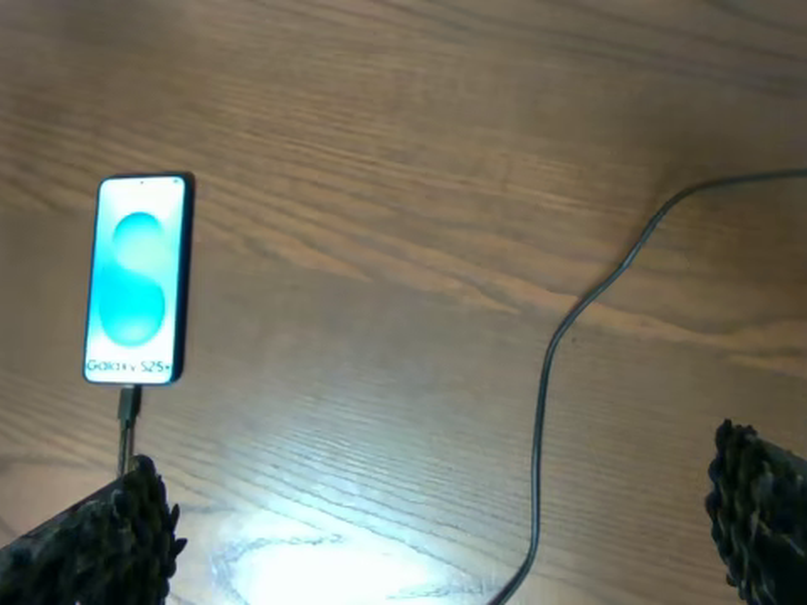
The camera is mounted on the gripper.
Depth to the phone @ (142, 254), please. I'd estimate 40.8cm.
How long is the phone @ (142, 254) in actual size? around 15.8cm
